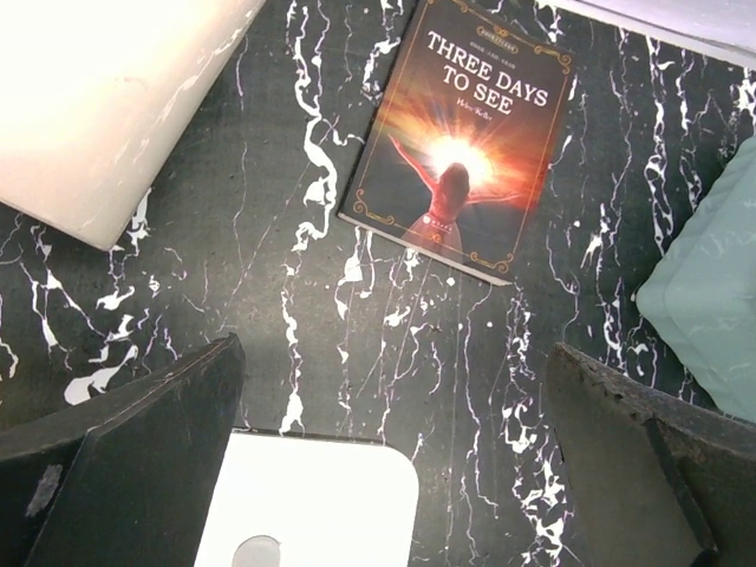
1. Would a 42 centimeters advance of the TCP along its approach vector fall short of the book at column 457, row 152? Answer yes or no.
no
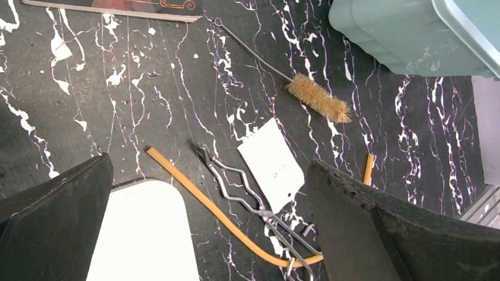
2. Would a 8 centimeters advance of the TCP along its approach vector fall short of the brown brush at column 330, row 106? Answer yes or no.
yes
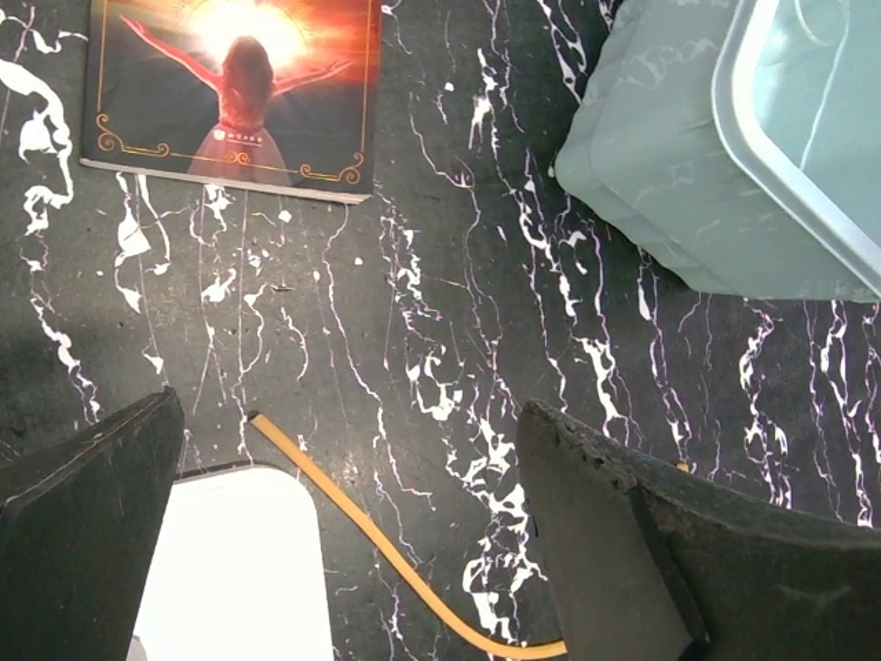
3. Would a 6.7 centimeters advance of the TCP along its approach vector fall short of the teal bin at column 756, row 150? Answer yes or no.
yes
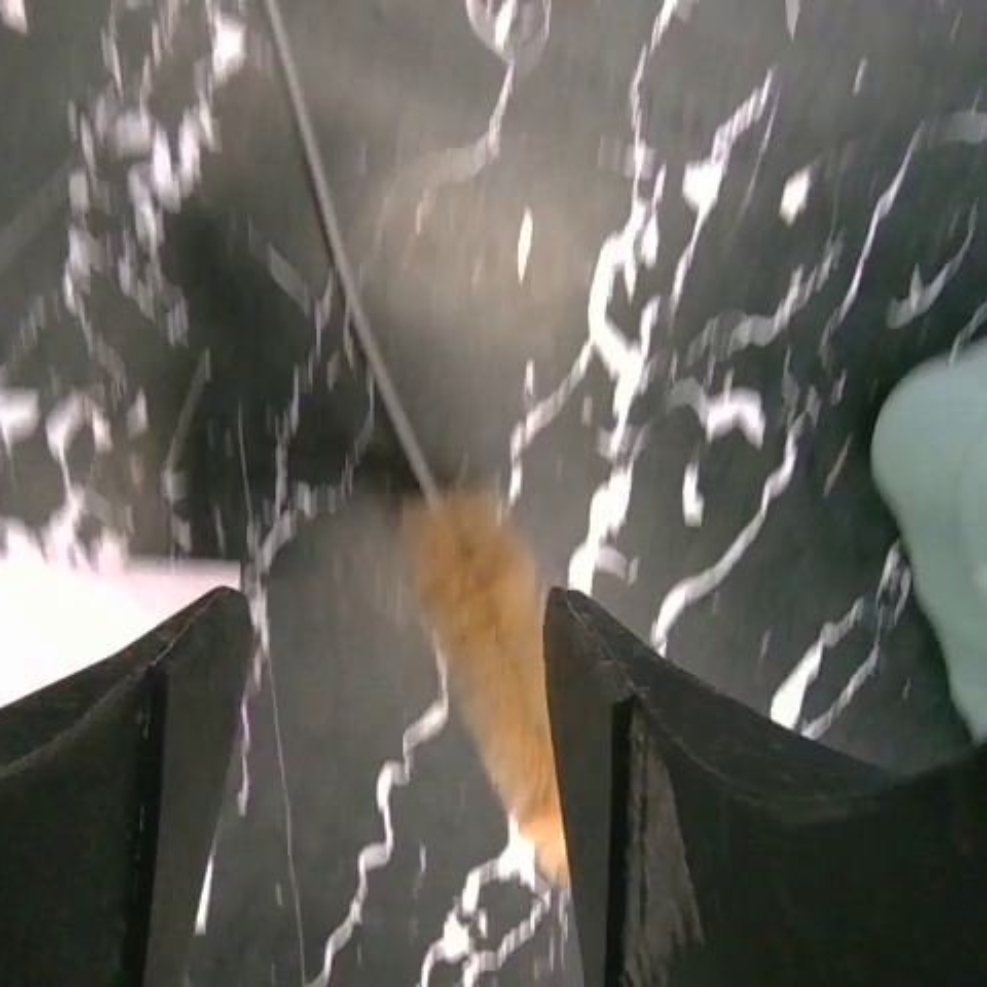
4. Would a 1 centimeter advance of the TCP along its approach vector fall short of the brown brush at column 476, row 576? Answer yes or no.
yes
